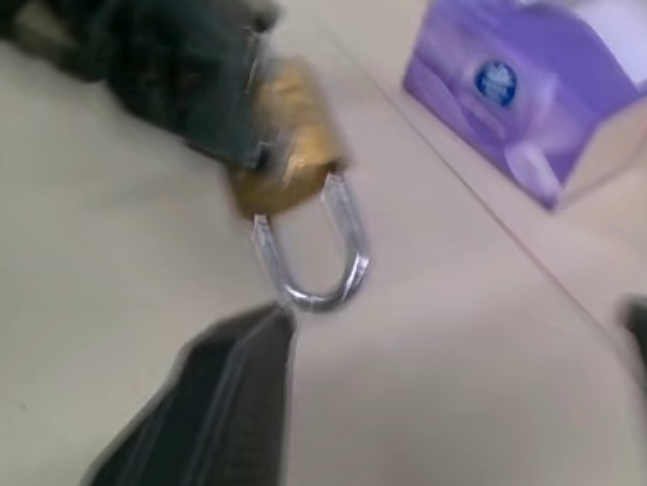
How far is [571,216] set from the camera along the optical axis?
36.0 centimetres

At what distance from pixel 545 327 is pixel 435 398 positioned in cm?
7.8

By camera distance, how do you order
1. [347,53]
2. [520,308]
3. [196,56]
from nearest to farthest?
[196,56]
[520,308]
[347,53]

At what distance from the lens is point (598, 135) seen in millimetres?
327

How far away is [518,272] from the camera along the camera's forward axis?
31.6 centimetres

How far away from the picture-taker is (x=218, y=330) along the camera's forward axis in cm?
8.4

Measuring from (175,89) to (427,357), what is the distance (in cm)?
15.9

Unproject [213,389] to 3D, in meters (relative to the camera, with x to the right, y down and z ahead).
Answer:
(-0.012, 0.016, 0.071)

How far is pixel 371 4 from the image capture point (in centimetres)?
48.0

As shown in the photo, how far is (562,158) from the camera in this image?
338 millimetres

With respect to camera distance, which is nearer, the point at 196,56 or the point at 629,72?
the point at 196,56

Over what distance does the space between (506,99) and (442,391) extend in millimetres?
177

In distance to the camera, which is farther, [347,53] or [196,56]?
[347,53]

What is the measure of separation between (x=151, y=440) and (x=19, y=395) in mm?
166

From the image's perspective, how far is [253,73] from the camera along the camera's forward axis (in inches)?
5.14

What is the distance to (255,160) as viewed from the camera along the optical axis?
13.2cm

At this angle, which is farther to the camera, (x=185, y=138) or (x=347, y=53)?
(x=347, y=53)

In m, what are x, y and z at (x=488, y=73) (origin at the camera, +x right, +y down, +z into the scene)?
(0.088, -0.090, 0.357)

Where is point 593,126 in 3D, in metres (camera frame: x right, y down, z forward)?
(0.132, -0.057, 0.319)

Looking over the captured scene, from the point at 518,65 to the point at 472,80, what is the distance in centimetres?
2.8

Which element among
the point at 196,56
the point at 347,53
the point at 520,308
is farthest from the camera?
the point at 347,53

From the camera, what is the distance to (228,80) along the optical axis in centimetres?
13.1

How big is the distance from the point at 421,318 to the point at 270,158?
159 mm
